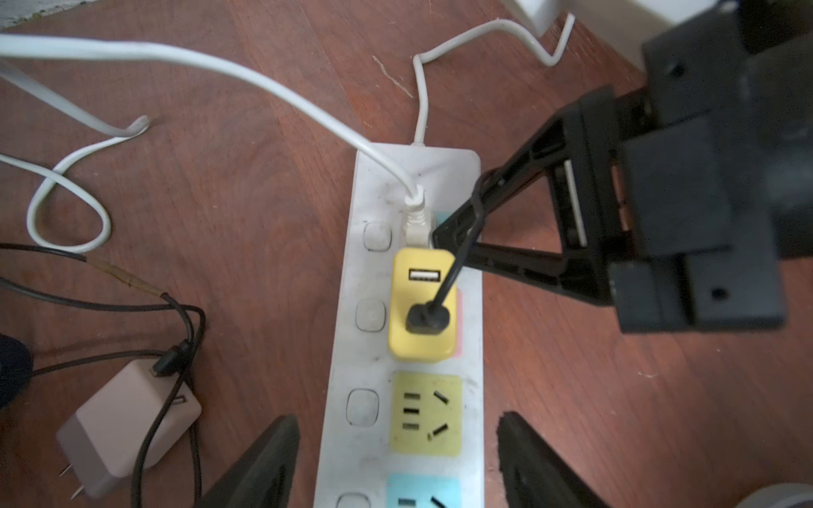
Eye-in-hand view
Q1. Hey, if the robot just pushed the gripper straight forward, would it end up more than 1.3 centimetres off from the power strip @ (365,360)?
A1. Yep.

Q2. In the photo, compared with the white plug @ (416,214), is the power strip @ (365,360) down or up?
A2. down

